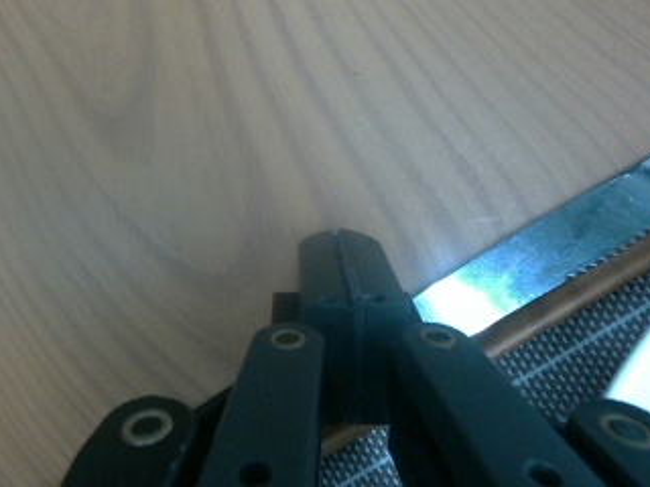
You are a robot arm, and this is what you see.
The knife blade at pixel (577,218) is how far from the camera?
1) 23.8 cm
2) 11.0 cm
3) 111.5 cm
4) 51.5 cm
2
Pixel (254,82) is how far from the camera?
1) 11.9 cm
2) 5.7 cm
1
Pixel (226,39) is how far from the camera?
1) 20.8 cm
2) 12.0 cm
2
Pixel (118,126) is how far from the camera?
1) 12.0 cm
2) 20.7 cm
1
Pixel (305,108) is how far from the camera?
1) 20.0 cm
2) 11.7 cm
2
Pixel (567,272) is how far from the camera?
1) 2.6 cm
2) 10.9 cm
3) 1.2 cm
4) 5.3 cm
2
